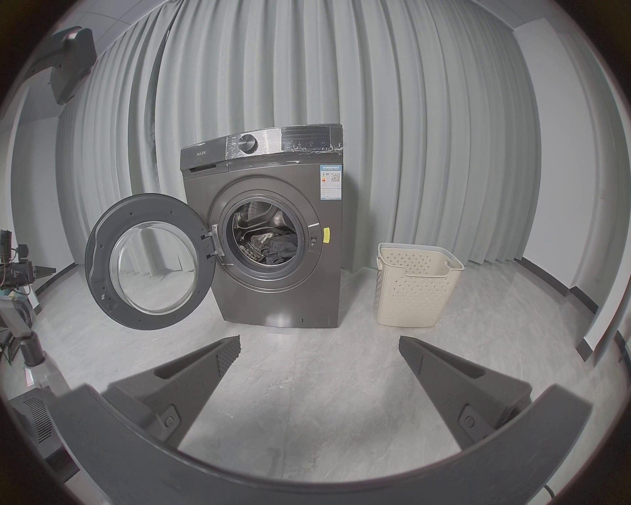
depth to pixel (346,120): 33.7 in.
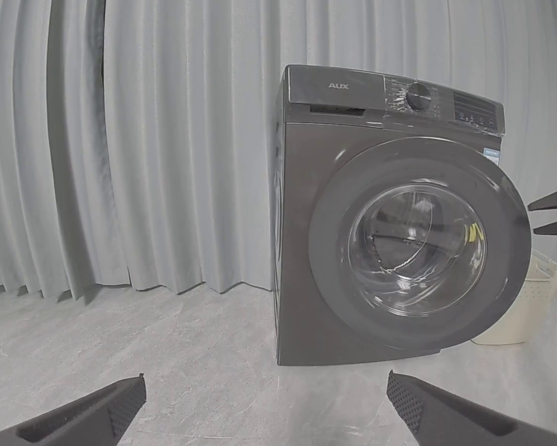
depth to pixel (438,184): 23.1 in.
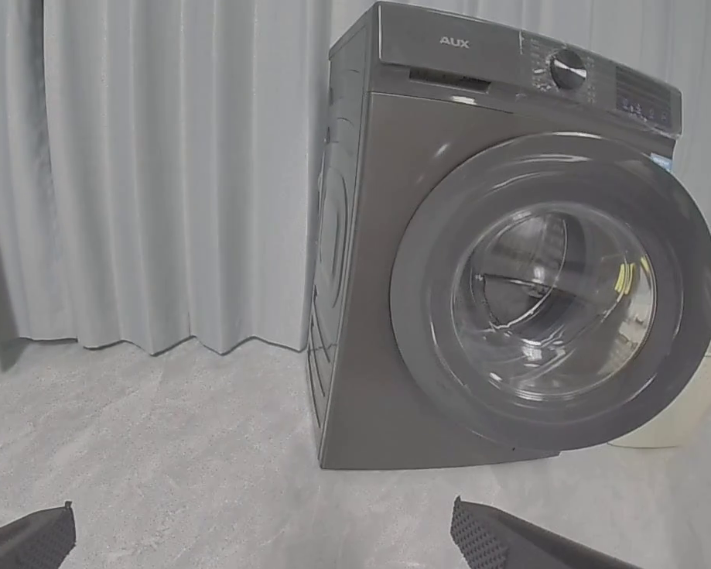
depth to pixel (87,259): 37.3 in.
